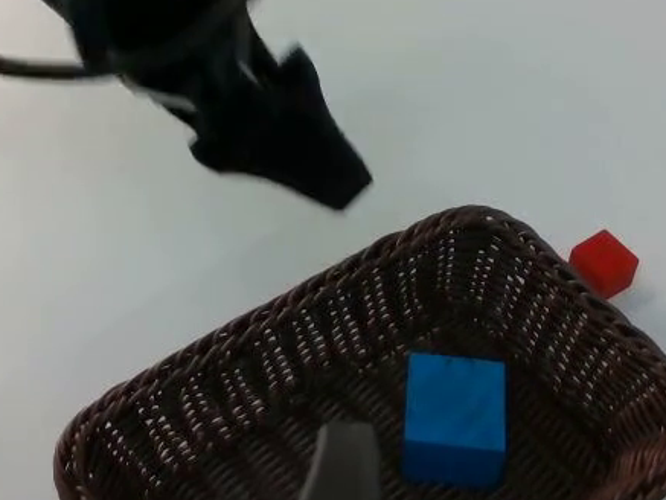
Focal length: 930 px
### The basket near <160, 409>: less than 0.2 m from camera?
No.

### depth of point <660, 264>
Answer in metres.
0.612

